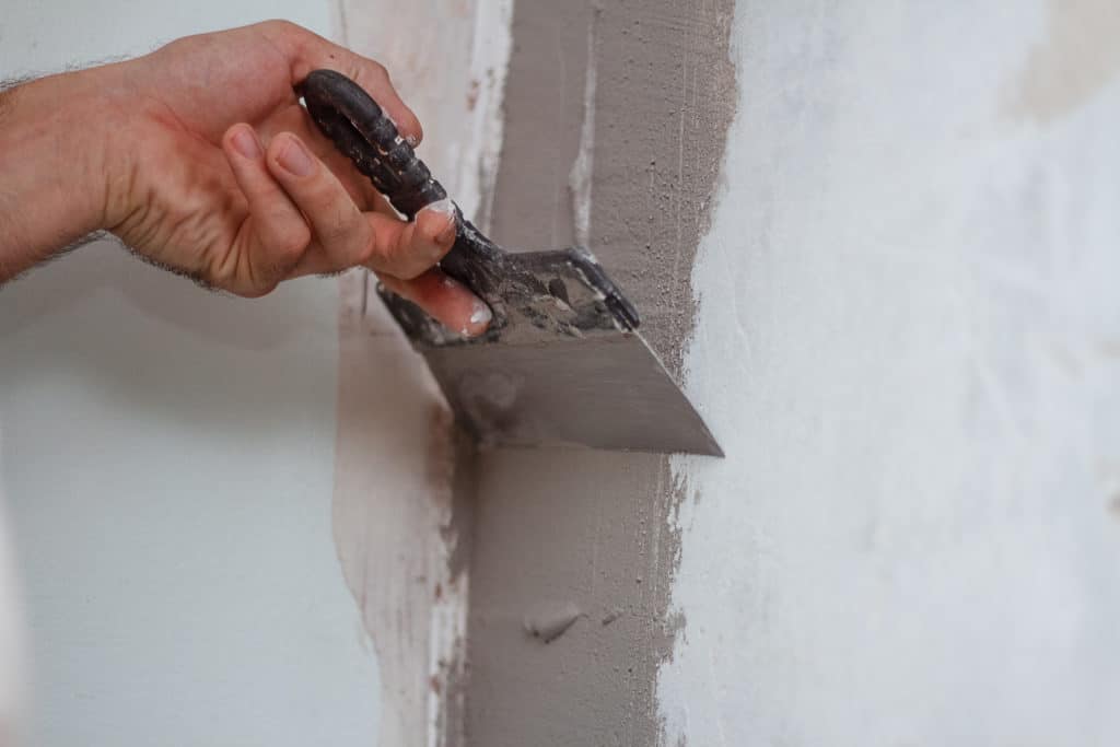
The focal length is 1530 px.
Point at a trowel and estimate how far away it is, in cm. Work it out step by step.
Position in the image: (534, 322)
Edge pixels: (299, 90), (658, 453)
Size in the image = sqrt((658 - 299)^2 + (453 - 90)^2) = 511 px
True size ≈ 20.4 cm
Depth = focal length * true size / size in the image = 1530 * 20.4 / 511 = 61.1 cm
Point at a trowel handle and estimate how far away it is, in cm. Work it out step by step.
Position in the image: (370, 140)
Edge pixels: (310, 74), (428, 203)
Size in the image = sqrt((428 - 310)^2 + (203 - 74)^2) = 175 px
True size ≈ 6.8 cm
Depth = focal length * true size / size in the image = 1530 * 6.8 / 175 = 59.5 cm
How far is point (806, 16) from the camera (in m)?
0.59
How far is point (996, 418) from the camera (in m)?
0.50
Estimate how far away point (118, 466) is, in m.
0.62
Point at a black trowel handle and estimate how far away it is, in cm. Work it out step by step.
Position in the image: (423, 190)
Edge pixels: (299, 86), (632, 328)
Size in the image = sqrt((632 - 299)^2 + (328 - 86)^2) = 412 px
True size ≈ 15.9 cm
Depth = focal length * true size / size in the image = 1530 * 15.9 / 412 = 59.0 cm
